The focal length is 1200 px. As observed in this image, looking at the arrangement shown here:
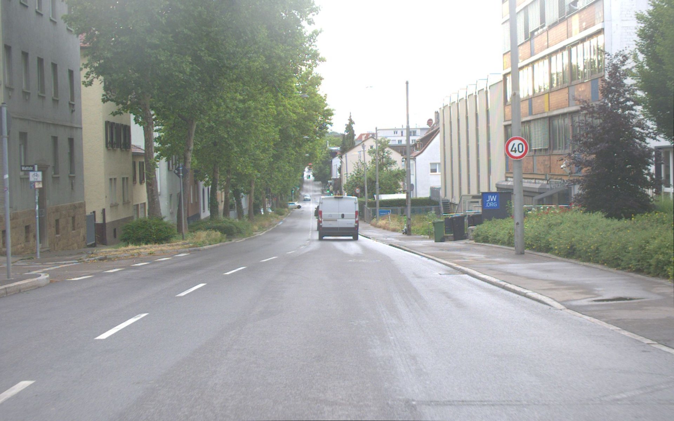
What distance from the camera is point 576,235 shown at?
91.4ft

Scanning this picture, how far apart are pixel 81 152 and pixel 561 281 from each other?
35.9 meters

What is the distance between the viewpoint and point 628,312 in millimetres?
15671

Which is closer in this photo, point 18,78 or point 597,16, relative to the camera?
point 18,78

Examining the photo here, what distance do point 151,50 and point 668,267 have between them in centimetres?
2136

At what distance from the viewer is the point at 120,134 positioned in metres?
63.0

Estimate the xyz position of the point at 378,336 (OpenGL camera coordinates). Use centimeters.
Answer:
(47, -140, -1301)

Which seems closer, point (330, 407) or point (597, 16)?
point (330, 407)

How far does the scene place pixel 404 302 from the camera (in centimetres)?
1740

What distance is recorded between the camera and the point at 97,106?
6070 centimetres

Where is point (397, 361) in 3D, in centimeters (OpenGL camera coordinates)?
(58, -142, -1104)

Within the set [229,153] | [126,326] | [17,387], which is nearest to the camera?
[17,387]

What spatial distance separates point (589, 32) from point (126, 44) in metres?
26.0

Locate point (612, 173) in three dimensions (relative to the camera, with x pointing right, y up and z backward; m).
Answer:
(8.28, 0.96, -35.83)

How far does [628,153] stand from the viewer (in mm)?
36050

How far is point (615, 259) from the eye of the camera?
24462 mm

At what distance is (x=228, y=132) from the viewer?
59.8 meters

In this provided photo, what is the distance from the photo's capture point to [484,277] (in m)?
23.3

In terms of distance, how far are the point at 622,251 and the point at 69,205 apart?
30607 millimetres

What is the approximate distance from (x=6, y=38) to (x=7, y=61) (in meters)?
0.74

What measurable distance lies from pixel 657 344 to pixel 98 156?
50.9 metres

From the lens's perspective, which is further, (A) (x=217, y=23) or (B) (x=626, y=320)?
(A) (x=217, y=23)

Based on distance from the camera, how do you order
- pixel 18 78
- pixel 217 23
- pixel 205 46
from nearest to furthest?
pixel 205 46, pixel 18 78, pixel 217 23
